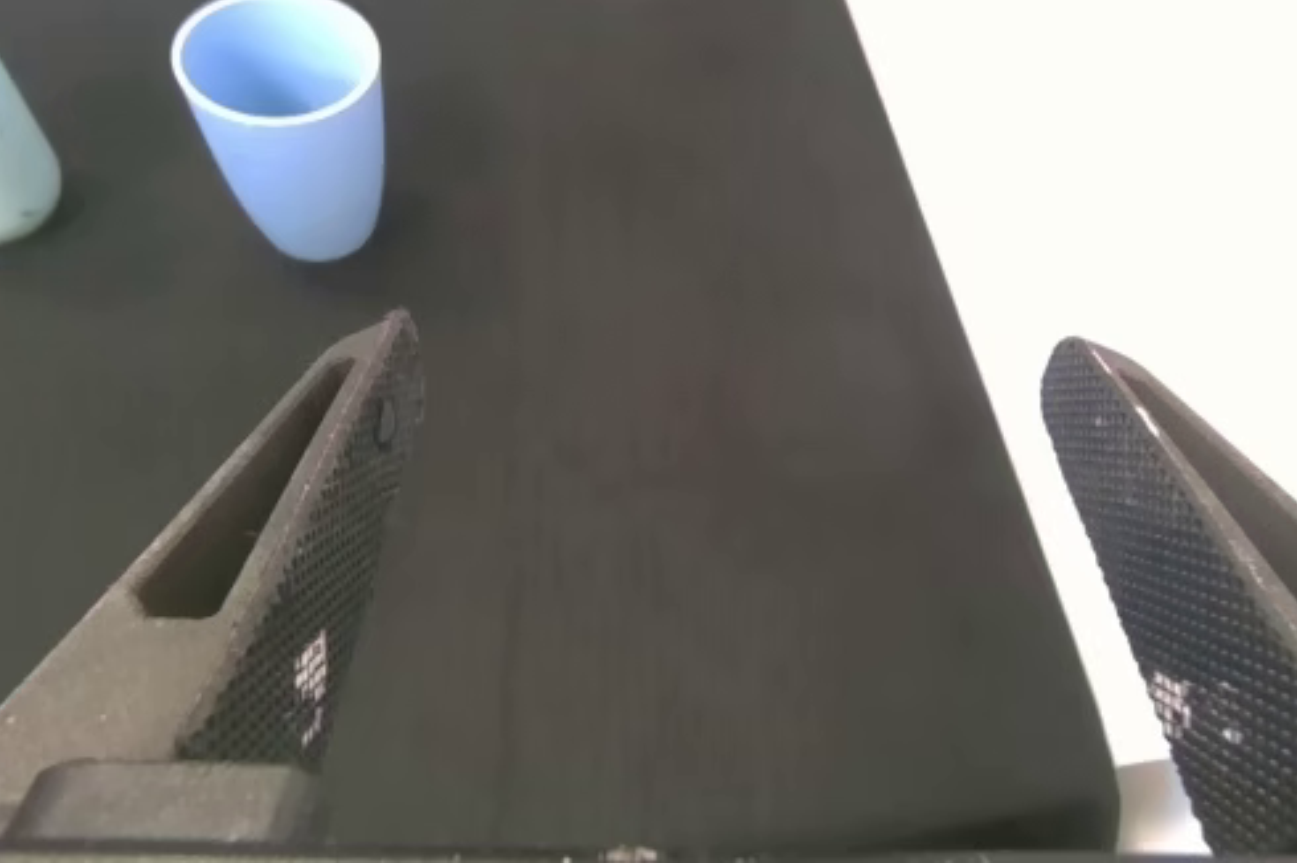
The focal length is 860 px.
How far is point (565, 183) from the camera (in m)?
0.467
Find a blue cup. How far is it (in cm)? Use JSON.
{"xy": [273, 46], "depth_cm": 37.1}
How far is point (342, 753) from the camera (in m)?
0.318
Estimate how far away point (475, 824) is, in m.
0.314
